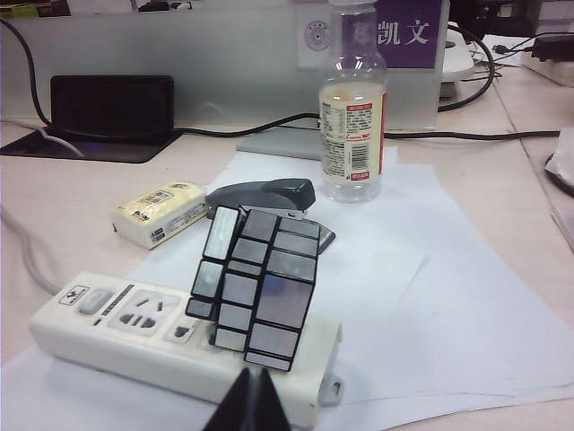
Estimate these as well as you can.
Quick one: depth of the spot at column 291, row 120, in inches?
23.8 in
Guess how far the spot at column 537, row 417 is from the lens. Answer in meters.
0.222 m
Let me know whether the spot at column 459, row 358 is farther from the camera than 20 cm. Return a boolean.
true
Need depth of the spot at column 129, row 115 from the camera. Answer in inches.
25.0 in
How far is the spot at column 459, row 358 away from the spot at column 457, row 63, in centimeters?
52.3 cm
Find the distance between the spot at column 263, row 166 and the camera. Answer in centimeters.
51.5 cm
